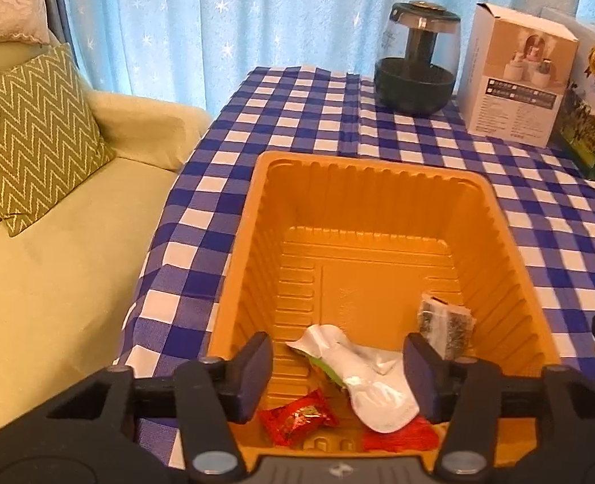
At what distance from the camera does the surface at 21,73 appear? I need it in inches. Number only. 33
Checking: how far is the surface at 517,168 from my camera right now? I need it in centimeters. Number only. 51
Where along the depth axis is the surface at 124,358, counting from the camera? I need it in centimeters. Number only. 29
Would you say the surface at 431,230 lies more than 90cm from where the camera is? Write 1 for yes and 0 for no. 0
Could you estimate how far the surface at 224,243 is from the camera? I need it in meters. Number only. 0.38
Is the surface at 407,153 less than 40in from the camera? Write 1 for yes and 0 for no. 1
